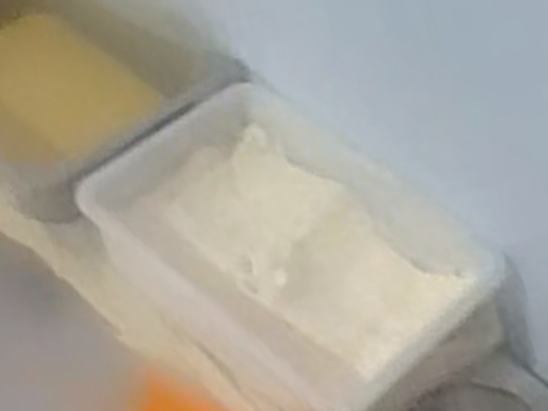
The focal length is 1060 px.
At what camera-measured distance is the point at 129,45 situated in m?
1.082

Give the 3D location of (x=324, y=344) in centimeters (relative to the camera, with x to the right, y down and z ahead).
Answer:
(4.3, 12.0, 92.5)

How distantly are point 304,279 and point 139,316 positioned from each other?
0.504 ft

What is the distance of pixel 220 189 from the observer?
99.0 centimetres

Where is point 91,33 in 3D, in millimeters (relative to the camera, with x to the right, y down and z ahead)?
(-193, -182, 1100)

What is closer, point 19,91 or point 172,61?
point 172,61

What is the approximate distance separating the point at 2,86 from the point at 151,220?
0.350 metres

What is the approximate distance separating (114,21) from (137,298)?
29.8 centimetres

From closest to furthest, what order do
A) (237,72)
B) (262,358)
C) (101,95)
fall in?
(262,358), (237,72), (101,95)

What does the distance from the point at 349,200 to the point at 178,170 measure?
0.162m

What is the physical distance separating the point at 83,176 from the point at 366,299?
27.7cm

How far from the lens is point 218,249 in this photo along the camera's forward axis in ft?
3.171

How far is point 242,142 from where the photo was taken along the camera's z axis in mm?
1016

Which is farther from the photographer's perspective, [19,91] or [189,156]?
[19,91]

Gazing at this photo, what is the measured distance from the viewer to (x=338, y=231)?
0.998 m

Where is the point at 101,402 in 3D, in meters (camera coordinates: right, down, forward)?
(-0.153, 0.176, 0.935)

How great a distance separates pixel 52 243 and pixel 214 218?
0.156 metres

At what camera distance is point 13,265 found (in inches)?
39.27

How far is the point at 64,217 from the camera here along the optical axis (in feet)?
3.180

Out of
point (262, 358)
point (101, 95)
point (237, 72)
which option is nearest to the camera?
point (262, 358)

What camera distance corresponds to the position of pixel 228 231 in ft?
3.193

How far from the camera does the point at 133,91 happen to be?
3.704ft
